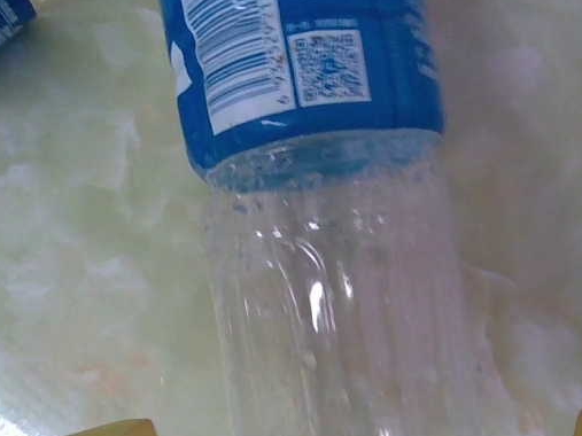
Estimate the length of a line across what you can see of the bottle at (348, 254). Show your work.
Real span ~ 8.1 cm
Edges: (210, 277), (453, 238)
Apparent span = sqrt((453 - 210)**2 + (277 - 238)**2) = 246 px
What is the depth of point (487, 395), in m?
0.155
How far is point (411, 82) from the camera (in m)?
0.092
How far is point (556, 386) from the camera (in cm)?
15.7
